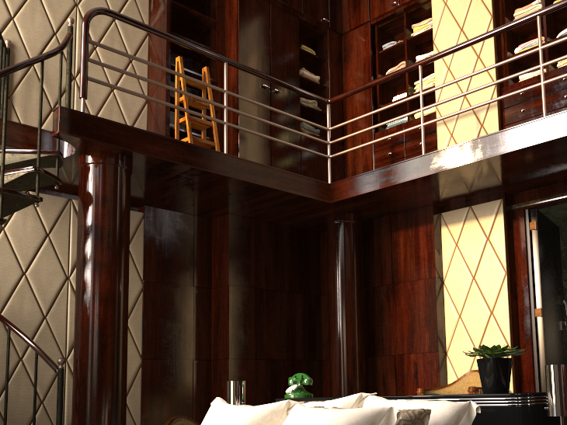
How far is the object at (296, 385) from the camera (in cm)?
365.3
